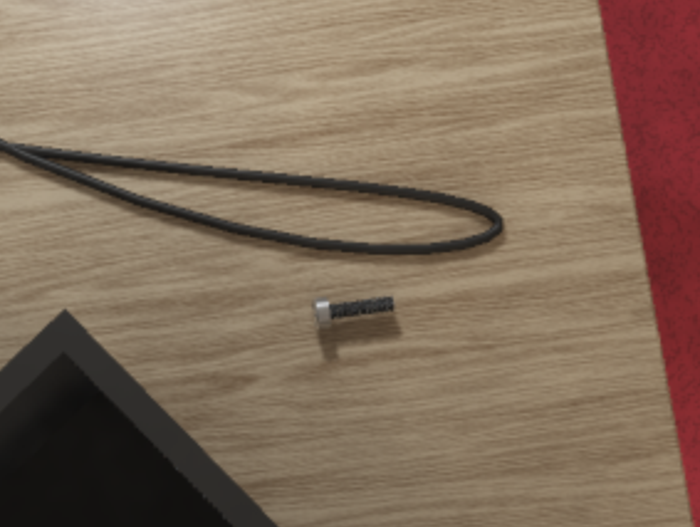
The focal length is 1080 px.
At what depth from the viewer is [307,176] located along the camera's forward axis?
53.0cm

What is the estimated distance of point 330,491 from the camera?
0.50m

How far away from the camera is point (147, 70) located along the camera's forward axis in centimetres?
53.8

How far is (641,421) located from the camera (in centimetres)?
52.5

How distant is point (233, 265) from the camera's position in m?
0.52

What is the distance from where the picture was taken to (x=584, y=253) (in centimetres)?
54.1
